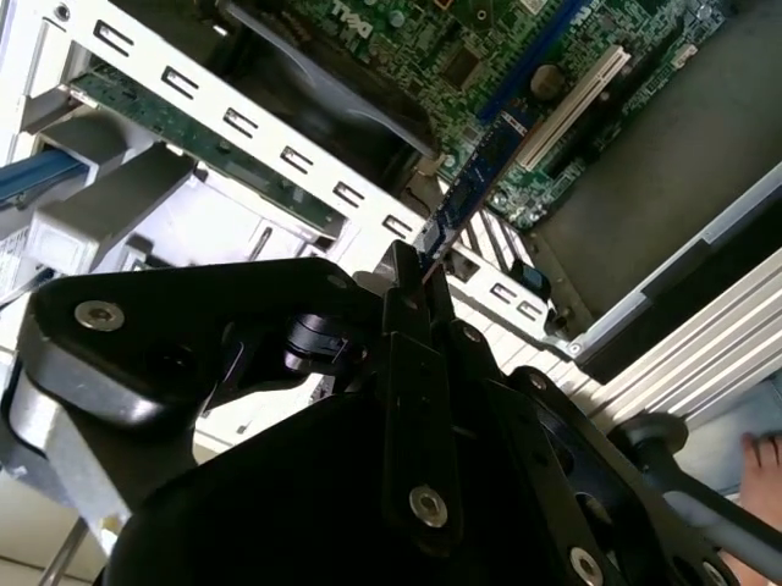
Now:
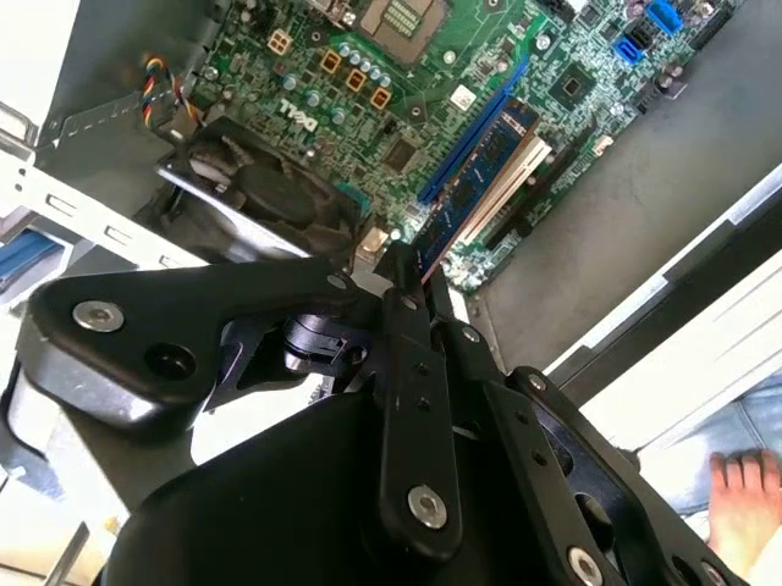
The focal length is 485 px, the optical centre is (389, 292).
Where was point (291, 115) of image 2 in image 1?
[344, 18]
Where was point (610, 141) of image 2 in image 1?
[694, 50]
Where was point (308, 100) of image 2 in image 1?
[364, 0]
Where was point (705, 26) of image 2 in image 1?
out of view
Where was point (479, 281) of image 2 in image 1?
[536, 216]
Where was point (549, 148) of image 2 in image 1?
[627, 56]
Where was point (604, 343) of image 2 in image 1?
[728, 236]
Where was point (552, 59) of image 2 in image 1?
out of view
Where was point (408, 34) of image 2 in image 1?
out of view
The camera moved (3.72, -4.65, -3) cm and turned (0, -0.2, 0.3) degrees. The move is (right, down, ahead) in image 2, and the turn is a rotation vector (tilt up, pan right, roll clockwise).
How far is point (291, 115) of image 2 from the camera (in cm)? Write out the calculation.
In image 1: (344, 18)
Lens distortion: small
Corrected for the turn = (344, 18) rotated by (0, 0.2, -0.3) degrees = (344, 18)
Parallax in y = 18 - 115 = -97 px
Pixels from centre = 18 - 292 = -274 px
Depth = (focal length * move down - pixels from centre * move ahead) / parallax = (485 * (-4.65) - (-274) * (-3)) / (-97) = (-2255.25 - 822) / (-97) = -3077.25 / (-97) = 31.7 cm
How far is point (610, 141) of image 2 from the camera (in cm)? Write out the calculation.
In image 1: (694, 50)
Lens distortion: small
Corrected for the turn = (694, 50) rotated by (0, 0.2, -0.3) degrees = (695, 48)
Parallax in y = 48 - 141 = -93 px
Pixels from centre = 48 - 292 = -244 px
Depth = (focal length * move down - pixels from centre * move ahead) / parallax = (485 * (-4.65) - (-244) * (-3)) / (-93) = (-2255.25 - 732) / (-93) = -2987.25 / (-93) = 32.1 cm
